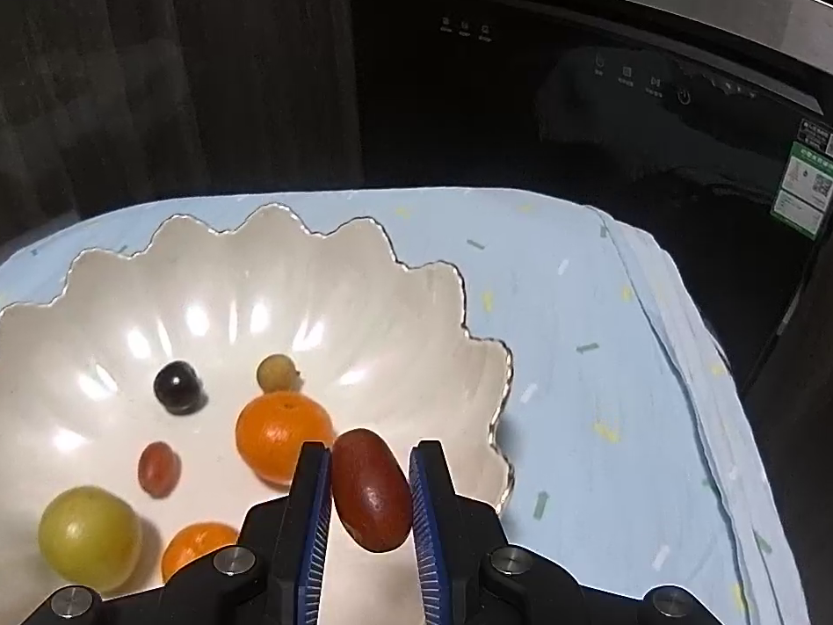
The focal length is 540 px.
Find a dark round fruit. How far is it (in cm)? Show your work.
Location: (177, 386)
Edges: (166, 364), (190, 412)
Apparent size = sqrt((190 - 166)^2 + (412 - 364)^2) = 54 px
Actual size ≈ 2.9 cm
Distance = focal length * actual size / apparent size = 540 * 2.9 / 54 = 29.0 cm
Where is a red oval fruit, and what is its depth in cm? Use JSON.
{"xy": [368, 484], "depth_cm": 10.9}
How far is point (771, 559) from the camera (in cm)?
18.5
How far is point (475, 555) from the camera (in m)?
0.08
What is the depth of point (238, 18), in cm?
57.5
